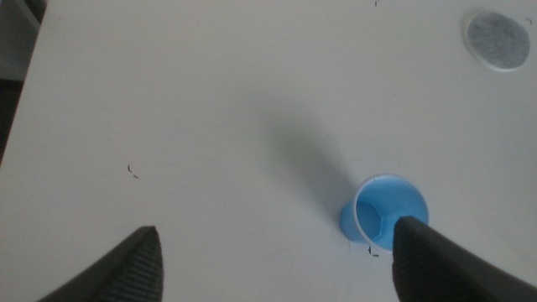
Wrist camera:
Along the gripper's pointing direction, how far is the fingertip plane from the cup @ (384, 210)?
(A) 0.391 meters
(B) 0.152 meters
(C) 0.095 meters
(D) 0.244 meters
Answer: (D) 0.244 meters
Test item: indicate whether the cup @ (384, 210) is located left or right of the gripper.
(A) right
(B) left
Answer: (A) right
